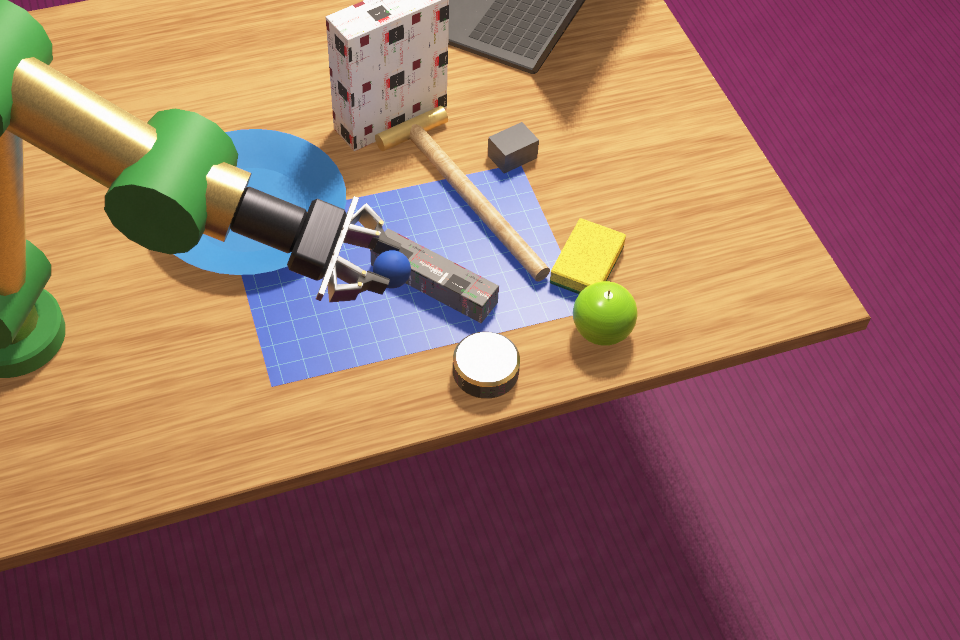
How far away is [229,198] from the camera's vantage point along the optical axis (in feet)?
4.29

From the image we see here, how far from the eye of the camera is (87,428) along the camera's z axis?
5.276 feet

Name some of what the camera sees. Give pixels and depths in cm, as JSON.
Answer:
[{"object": "block", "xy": [513, 147], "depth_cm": 186.9}, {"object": "box", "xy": [386, 65], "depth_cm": 181.7}]

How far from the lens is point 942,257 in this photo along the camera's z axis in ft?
9.34

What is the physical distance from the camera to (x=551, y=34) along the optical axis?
2.06m

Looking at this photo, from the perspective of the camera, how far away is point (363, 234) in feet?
4.50

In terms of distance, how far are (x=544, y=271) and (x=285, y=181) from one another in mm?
398

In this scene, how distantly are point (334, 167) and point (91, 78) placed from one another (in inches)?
16.79

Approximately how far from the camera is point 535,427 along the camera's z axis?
254.6cm

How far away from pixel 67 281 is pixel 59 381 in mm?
161

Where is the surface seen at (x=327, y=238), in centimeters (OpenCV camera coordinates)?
(-15.6, -8.4, 134.6)

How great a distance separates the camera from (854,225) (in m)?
2.89

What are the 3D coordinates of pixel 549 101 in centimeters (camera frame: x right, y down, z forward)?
(10.5, -33.0, 198.3)

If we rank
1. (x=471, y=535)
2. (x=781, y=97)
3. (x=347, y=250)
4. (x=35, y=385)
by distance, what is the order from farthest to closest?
1. (x=781, y=97)
2. (x=471, y=535)
3. (x=347, y=250)
4. (x=35, y=385)

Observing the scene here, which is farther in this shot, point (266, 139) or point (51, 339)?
point (266, 139)

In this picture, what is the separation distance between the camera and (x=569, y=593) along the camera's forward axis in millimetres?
2339

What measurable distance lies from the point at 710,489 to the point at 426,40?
1087 mm
